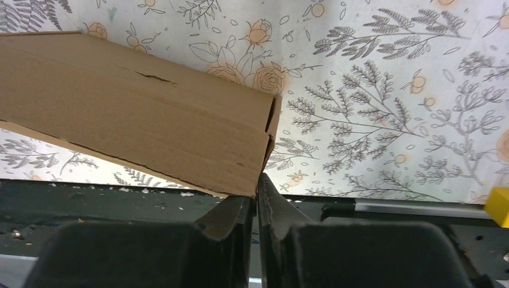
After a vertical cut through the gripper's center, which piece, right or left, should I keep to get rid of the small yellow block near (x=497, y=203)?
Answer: left
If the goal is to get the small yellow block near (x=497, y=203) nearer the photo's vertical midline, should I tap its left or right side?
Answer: right
